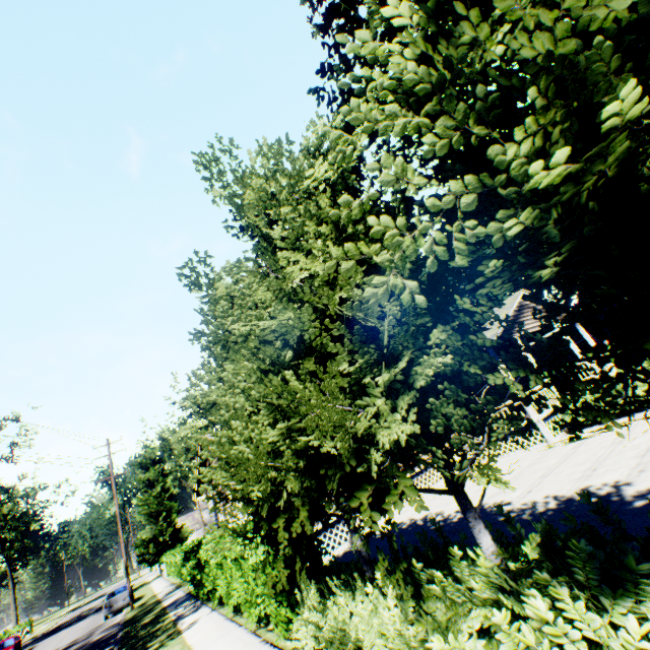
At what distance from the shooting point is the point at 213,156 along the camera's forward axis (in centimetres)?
483

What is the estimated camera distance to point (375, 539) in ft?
37.1

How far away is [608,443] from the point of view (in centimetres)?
976

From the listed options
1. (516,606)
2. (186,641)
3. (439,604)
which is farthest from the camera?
(186,641)

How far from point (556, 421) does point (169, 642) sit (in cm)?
1427

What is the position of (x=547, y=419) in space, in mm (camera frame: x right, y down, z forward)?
(9362, 3988, 13648)

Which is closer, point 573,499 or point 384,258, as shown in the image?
point 384,258

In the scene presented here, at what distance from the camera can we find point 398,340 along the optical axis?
2.97 metres

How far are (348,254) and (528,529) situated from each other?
8009 millimetres

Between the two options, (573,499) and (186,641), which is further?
(186,641)

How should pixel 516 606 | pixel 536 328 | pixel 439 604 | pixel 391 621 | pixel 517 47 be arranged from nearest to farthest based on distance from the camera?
pixel 517 47 < pixel 516 606 < pixel 439 604 < pixel 391 621 < pixel 536 328

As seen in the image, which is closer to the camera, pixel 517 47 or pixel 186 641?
pixel 517 47

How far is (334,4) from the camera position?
3234mm

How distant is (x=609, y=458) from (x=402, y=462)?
29.1 ft

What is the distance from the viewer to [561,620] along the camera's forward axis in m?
2.29

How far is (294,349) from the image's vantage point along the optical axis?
17.5 feet

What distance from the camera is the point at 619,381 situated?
66.1 inches

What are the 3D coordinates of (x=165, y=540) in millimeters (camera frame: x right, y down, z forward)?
(-20072, 27081, 40781)

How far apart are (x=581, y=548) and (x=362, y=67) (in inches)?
185

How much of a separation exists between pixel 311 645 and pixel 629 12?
26.0ft

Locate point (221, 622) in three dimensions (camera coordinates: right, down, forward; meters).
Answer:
(-3.14, 9.05, 9.90)

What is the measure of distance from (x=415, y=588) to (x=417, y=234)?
415 cm

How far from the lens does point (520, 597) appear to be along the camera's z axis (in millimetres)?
2762
